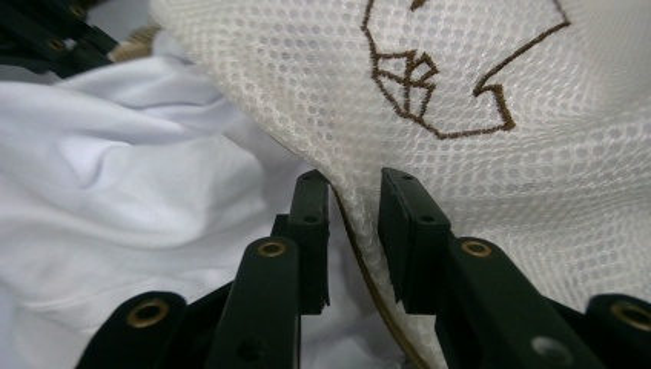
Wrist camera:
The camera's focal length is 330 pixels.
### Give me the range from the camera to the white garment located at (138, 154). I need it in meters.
Roughly 0.131 meters.

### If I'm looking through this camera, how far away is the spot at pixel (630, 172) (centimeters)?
That's 13.2 centimeters.

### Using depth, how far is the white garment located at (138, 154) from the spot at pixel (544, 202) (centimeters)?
It's about 15.8 centimeters.

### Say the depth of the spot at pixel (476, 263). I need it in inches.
The camera is 2.6 inches from the spot at pixel (476, 263).

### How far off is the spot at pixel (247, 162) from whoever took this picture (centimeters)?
Depth: 13.3 centimeters.

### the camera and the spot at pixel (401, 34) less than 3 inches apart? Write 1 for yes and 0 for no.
0

